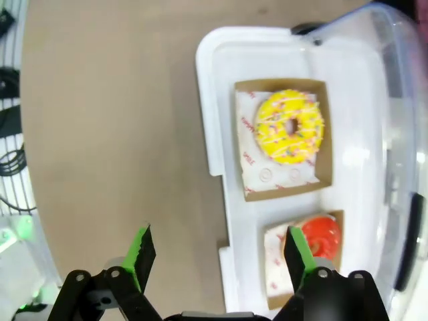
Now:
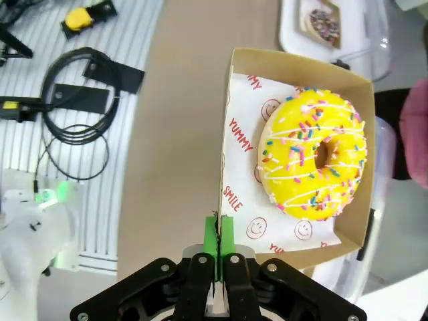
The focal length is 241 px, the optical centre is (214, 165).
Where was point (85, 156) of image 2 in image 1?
[25, 184]
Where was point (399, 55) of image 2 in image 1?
out of view
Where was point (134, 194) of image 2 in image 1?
[53, 225]
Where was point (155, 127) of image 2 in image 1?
[45, 135]
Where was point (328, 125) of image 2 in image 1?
moved
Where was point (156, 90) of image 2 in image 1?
[35, 88]
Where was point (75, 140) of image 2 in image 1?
[11, 170]
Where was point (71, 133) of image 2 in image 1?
[5, 164]
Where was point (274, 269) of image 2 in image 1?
on the gripper
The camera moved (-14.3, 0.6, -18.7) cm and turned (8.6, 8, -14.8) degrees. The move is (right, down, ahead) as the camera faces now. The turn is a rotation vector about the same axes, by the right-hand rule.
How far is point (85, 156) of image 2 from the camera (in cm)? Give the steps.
In image 1: (25, 184)
Lens distortion: too large to triangulate
Depth ~ 52.5 cm
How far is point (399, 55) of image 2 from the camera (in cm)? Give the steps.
In image 1: out of view, so can't triangulate
Depth ~ 187.2 cm
